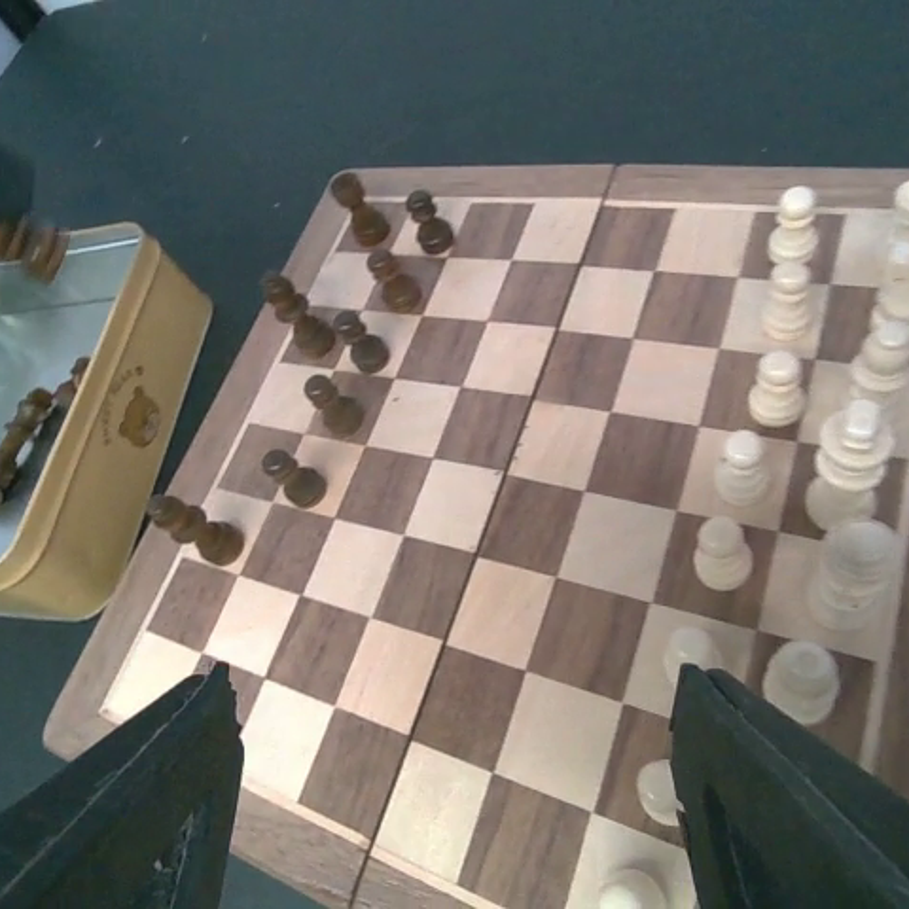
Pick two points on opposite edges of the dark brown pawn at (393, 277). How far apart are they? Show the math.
Real size ≈ 2.9 cm
Edges: (380, 250), (410, 311)
Apparent size = √((410 - 380)² + (311 - 250)²) = 68 px
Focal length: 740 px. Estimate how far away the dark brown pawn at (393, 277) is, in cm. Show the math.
Depth = focal length × real size / apparent size = 740 × 2.9 / 68 = 31.6 cm
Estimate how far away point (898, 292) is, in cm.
21.2
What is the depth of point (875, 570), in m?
0.164
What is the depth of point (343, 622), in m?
0.253
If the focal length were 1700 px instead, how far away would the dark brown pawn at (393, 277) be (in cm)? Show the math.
Depth = focal length × real size / apparent size = 1700 × 2.9 / 68 = 72.5 cm
